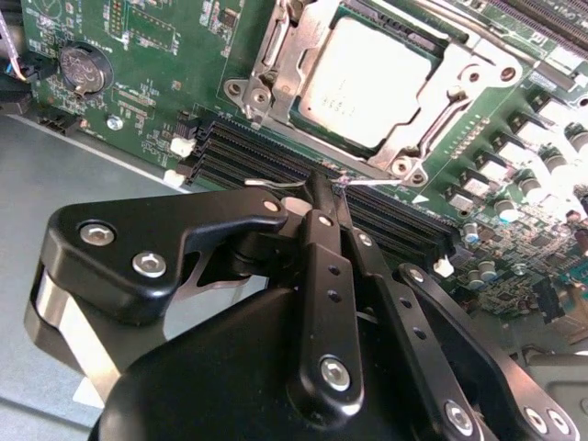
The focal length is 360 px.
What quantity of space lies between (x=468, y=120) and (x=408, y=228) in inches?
2.49

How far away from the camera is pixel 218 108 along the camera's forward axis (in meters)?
0.169

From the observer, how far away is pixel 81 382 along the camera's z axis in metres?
0.124

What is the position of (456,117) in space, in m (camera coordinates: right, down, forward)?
(0.066, -0.041, 0.145)

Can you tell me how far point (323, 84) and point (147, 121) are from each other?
0.093 meters

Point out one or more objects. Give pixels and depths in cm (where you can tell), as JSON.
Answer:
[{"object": "round silver coin battery", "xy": [82, 68], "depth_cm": 16.1}, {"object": "square silver cpu cover", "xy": [468, 74], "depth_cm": 13.3}, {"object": "thin silver wire locking lever", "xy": [276, 186]}, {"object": "flat square cpu", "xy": [362, 84], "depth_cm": 14.1}]

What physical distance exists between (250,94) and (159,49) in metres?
0.044

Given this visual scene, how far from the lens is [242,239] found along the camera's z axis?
10.6 cm

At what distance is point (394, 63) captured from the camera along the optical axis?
0.134m

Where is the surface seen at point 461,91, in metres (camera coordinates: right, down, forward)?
(0.066, -0.049, 0.141)

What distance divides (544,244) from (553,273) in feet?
0.082

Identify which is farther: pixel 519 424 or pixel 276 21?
pixel 276 21

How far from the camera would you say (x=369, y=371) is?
0.076 meters

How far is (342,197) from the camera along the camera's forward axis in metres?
0.149

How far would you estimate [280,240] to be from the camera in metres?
0.110

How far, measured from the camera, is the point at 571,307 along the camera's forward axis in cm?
18.6

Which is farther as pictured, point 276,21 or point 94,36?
point 94,36

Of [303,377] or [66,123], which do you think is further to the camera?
[66,123]
